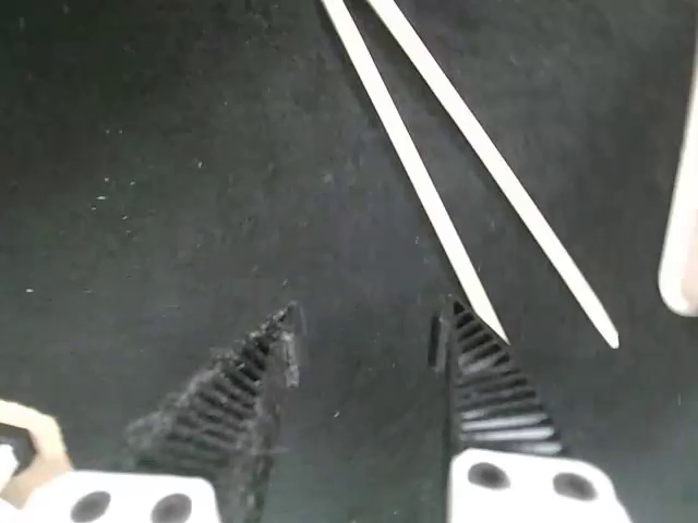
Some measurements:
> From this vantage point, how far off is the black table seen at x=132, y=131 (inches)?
It's roughly 6.3 in from the lens.
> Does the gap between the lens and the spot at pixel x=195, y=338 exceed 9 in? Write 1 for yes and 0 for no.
0
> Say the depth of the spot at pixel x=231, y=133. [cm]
16.4 cm from the camera.
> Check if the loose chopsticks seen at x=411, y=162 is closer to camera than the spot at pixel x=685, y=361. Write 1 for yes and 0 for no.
1
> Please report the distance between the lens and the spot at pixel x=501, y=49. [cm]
Roughly 16.9 cm.
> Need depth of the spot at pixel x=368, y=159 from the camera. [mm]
Depth: 175 mm.
